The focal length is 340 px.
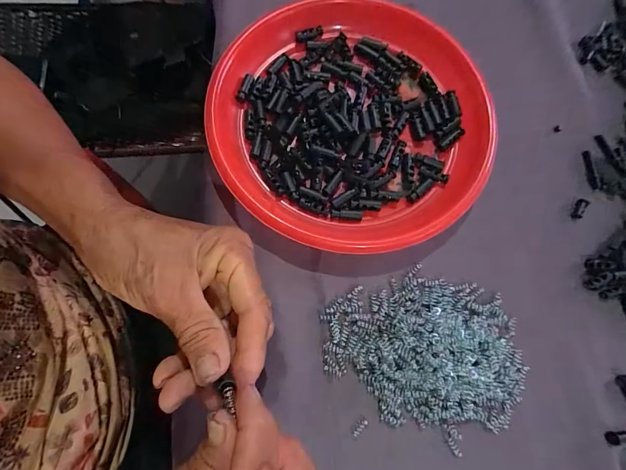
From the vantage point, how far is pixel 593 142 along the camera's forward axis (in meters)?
0.32

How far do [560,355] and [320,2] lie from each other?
1.148 ft

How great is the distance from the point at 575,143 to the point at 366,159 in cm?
19.0

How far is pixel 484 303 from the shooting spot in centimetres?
26.9

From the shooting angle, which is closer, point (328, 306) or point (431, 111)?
point (328, 306)

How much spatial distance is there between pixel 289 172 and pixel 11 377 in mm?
226

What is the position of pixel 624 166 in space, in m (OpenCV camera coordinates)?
(0.266, -0.059, 0.310)

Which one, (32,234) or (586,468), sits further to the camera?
(32,234)

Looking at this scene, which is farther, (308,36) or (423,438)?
(308,36)

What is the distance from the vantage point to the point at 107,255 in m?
0.17

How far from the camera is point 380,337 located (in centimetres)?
25.4

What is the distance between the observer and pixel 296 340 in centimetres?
25.4

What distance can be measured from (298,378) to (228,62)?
256 mm

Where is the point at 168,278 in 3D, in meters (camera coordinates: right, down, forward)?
(-0.070, 0.021, 0.163)

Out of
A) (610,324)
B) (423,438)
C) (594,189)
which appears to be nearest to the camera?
(423,438)

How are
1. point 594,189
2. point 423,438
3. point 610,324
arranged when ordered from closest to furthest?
point 423,438
point 610,324
point 594,189

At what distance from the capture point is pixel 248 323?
0.17 metres

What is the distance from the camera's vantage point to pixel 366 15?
31.5cm

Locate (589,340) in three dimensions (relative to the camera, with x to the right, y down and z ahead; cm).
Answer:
(20.8, 8.0, 27.0)

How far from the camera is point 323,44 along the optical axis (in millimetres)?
317

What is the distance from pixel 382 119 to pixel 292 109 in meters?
0.08

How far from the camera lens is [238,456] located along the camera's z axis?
0.13 meters

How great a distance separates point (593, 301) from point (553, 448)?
0.374ft
